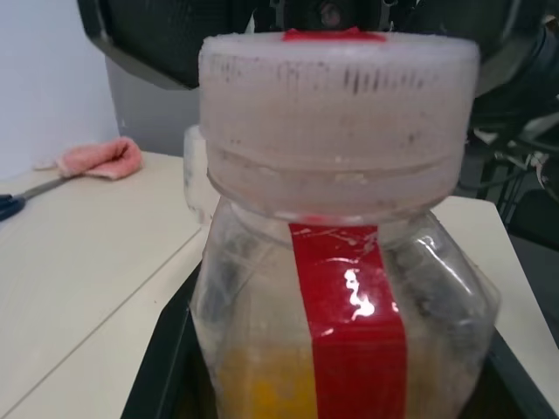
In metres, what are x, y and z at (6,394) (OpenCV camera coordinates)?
(-0.193, 0.130, 0.240)

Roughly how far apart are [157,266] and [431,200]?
1.131ft

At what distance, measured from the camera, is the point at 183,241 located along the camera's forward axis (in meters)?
0.40

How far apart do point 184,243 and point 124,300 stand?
101 millimetres

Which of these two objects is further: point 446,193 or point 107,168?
point 107,168

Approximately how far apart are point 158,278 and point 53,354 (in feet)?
0.35

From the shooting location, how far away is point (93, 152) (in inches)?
23.00

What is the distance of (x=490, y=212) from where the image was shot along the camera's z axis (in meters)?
0.46

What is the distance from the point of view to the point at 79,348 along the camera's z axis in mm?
270

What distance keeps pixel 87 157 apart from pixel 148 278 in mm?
339

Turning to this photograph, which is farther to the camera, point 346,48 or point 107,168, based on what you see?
point 107,168

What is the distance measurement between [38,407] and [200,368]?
0.25 m

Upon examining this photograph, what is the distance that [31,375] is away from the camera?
25.2 cm

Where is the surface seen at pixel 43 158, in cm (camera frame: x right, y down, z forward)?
(-43.3, -9.6, 62.3)

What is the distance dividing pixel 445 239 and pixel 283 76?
0.150 feet

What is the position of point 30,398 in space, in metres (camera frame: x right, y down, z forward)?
(-0.174, 0.132, 0.237)

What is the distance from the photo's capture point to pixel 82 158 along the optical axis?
1.876 feet

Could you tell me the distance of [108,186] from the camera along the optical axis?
550 millimetres

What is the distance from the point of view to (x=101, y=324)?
293mm

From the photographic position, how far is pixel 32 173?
0.59 m
